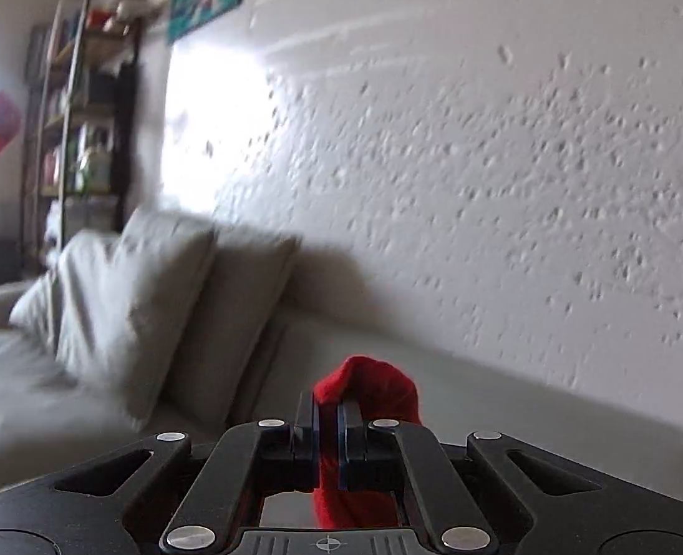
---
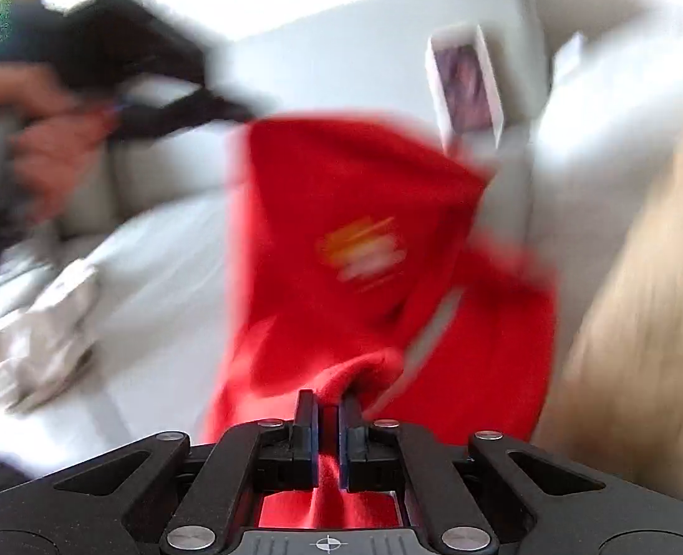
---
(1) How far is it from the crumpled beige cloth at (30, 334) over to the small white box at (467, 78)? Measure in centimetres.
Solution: 65.4 cm.
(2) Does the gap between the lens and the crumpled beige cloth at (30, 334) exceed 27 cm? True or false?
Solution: True.
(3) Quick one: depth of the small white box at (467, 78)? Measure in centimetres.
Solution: 58.3 cm.
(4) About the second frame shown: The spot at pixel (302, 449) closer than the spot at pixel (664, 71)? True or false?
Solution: True.
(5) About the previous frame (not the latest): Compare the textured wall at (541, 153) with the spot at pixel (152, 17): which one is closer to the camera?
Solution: The textured wall at (541, 153).
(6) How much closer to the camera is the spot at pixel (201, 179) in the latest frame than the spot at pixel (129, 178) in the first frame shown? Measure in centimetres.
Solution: 90.7 cm.
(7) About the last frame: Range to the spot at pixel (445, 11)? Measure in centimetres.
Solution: 57.8 cm.
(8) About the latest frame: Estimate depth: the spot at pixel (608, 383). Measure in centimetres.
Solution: 18.9 cm.
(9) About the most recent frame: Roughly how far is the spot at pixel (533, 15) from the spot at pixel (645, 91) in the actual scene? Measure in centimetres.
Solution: 23.6 cm.
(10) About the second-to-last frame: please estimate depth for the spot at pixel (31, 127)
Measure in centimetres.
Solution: 246.3 cm.
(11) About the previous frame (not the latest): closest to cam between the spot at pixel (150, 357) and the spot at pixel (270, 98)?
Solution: The spot at pixel (150, 357).
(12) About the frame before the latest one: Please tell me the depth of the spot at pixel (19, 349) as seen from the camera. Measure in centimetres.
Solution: 115.3 cm.
